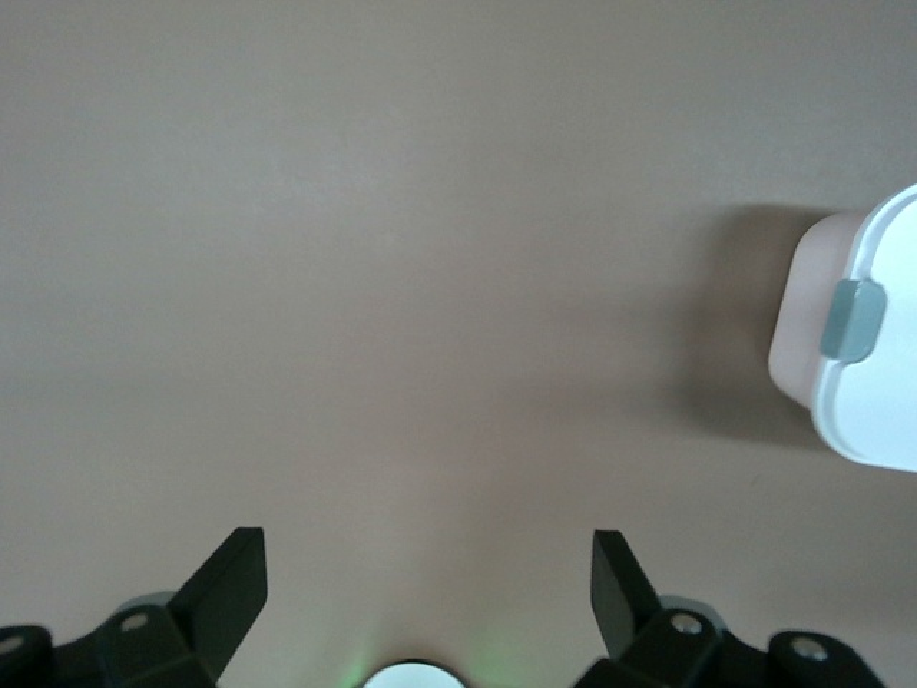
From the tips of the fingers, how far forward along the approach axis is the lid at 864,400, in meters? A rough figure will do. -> Around 0.29 meters
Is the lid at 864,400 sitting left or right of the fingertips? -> Right
